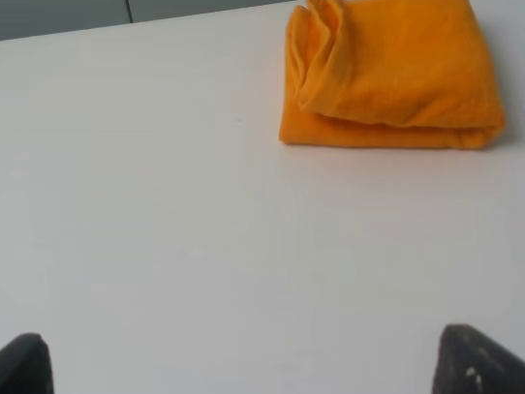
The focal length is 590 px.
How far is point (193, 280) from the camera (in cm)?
41.9
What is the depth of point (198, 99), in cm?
54.7
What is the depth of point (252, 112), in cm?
53.4
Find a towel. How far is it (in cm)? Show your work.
Position in the image: (392, 71)
Edge pixels: (286, 65), (492, 69)
Size in the image = sqrt((492 - 286)**2 + (69 - 65)**2) = 206 px
Real size ~ 16.5 cm
Distance from the camera = focal length * real size / size in the image = 590 * 16.5 / 206 = 47.3 cm
